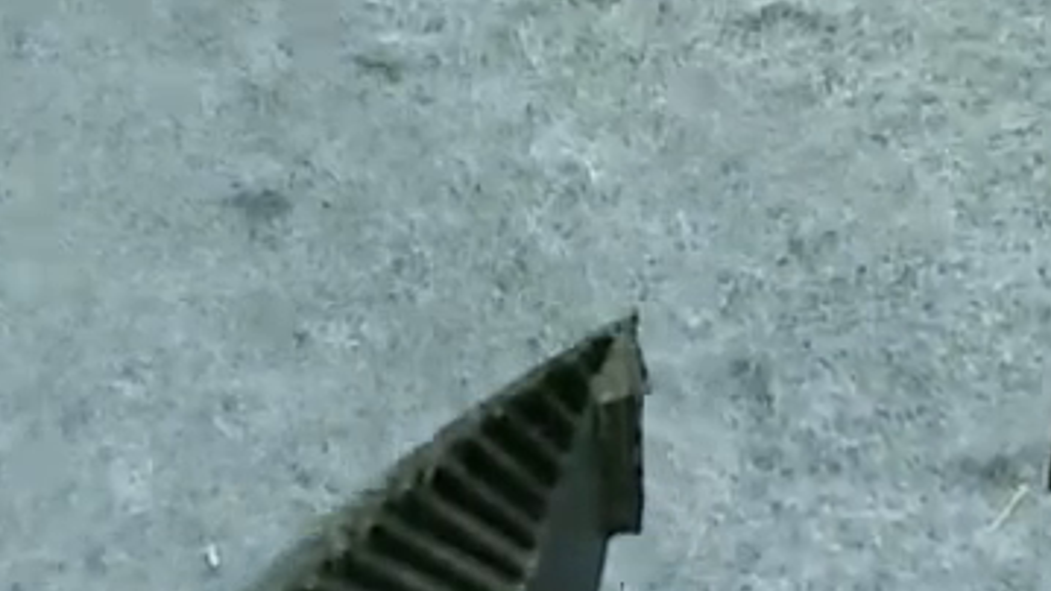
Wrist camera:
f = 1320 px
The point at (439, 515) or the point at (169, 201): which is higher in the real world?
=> The point at (439, 515).
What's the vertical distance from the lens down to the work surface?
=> 17.3 centimetres.
